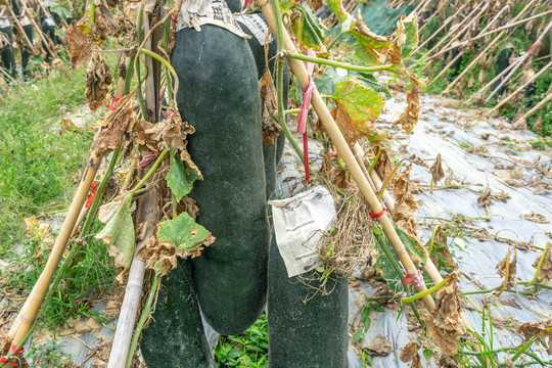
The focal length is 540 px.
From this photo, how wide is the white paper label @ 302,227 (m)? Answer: ~0.103 m
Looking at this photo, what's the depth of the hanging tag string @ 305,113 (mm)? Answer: ~1049 mm
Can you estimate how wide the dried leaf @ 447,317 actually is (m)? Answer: ~0.069 m
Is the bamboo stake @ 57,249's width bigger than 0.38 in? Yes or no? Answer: yes
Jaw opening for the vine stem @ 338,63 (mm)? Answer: ~9 mm
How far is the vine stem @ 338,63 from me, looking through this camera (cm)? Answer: ~98.5 cm
